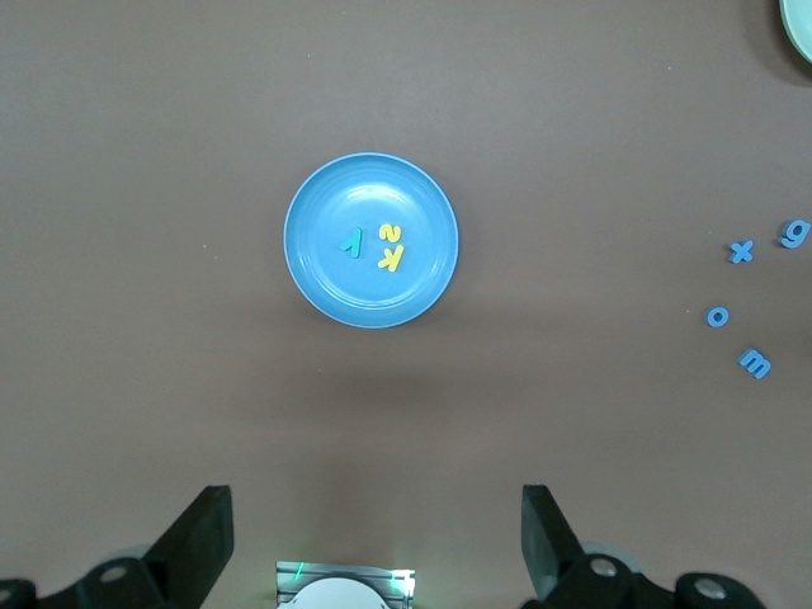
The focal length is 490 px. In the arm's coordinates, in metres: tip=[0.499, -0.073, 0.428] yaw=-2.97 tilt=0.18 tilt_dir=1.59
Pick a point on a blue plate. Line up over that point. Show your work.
Blue plate: pixel (371, 225)
Where the gripper would land: (411, 265)
Error right in the image ≈ -0.047 m
Error up in the image ≈ 0.048 m
Image right, in the arm's axes = (cos(yaw), sin(yaw)) = (cos(-2.97), sin(-2.97)) = (-0.985, -0.171)
Image up, in the arm's axes = (-sin(yaw), cos(yaw)) = (0.171, -0.985)
Move = error right × image right + error up × image up = -0.047 × (-0.985, -0.171) + 0.048 × (0.171, -0.985) = (0.055, -0.039) m
New position = tip + move = (0.499, -0.073) + (0.055, -0.039) = (0.554, -0.112) m
Length of the move = √(0.055² + (-0.039)²) = 0.067 m
Lined up to begin with (within 0.02 m)? 0.067 ≥ 0.02, so no
